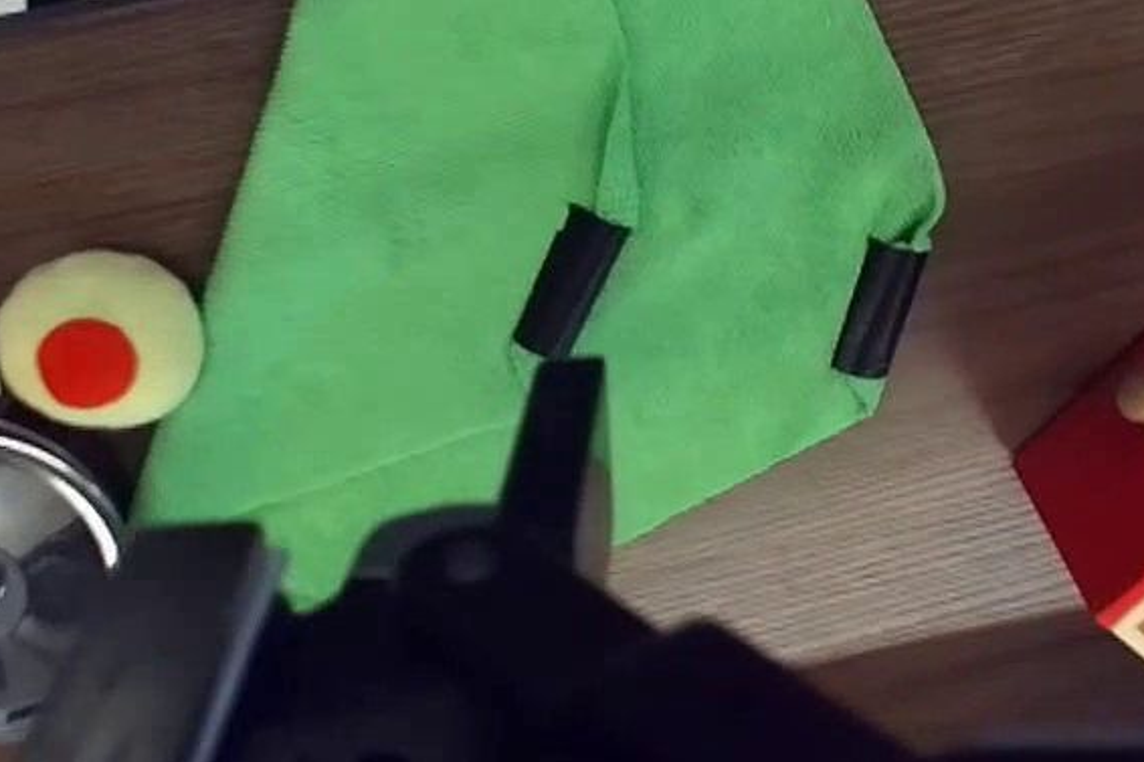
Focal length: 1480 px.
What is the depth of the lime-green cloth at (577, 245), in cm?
46.0
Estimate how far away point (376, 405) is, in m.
0.474
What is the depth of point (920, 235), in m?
0.479
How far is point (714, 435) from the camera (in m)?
0.499
